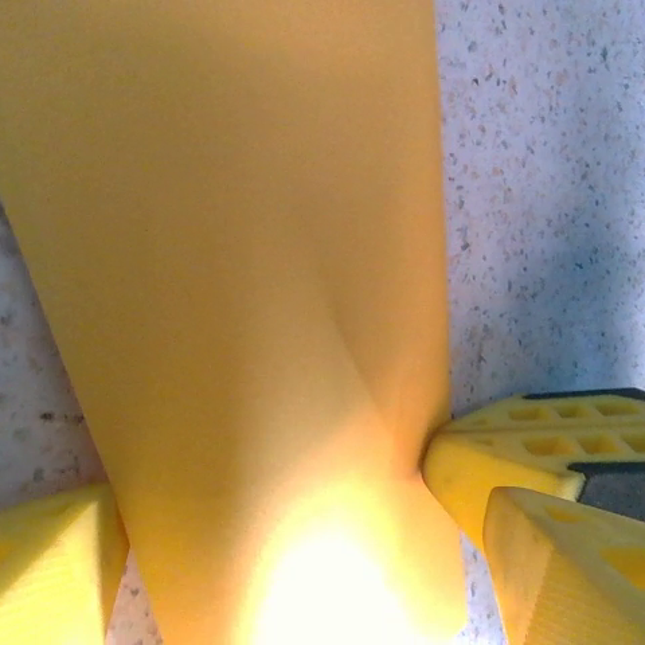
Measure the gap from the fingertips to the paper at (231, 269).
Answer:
Roughly 1.8in.
